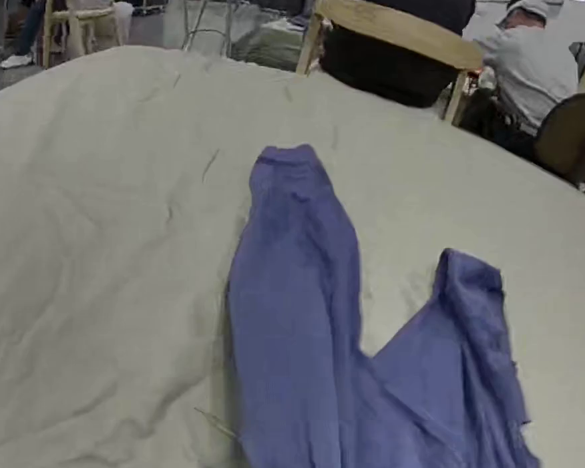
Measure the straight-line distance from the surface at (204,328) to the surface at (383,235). 21.7 cm
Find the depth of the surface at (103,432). 17.5 cm
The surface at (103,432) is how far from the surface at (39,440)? 4.0 cm
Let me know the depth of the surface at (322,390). 18.7 cm
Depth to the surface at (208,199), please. 37.0 cm
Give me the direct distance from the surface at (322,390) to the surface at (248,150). 35.2 cm
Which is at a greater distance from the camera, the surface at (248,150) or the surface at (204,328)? the surface at (248,150)
